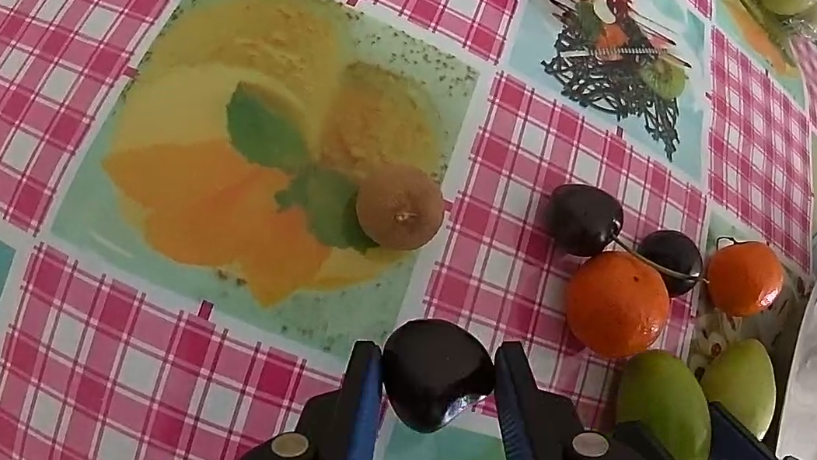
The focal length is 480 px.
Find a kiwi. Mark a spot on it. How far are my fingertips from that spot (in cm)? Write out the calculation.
Where the fingertips would meet: pixel (432, 358), depth ≈ 13.1 cm
Kiwi: pixel (399, 209), depth ≈ 13.0 cm
Forward = object depth − fingertip depth = 13.0 − 13.1 = -0.1 cm
Right of the fingertips ≈ -0.9 cm
Down from the fingertips ≈ -4.1 cm
Straight-line distance = √(forward² + right² + down²) = √((-0.1)² + (-0.9)² + (-4.1)²) = 4.2 cm
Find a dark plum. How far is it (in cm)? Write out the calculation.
Location: (438, 384)
Edges: (403, 324), (460, 412)
Span in pixels = √((460 − 403)² + (412 − 324)²) = 105 px
Physical span ≈ 2.7 cm
Distance = focal length × physical span / span in pixels = 480 × 2.7 / 105 = 12.3 cm
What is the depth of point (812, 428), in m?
0.22
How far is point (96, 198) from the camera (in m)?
0.12
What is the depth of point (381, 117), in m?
0.16
